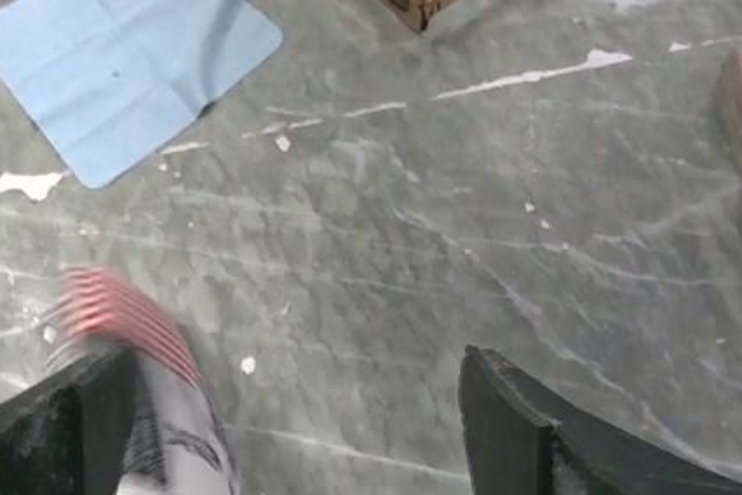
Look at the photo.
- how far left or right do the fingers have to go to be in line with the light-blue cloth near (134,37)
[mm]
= left 98
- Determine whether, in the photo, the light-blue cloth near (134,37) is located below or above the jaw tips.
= above
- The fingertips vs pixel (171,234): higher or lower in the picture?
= lower
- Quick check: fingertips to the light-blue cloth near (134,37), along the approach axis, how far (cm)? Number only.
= 27.7
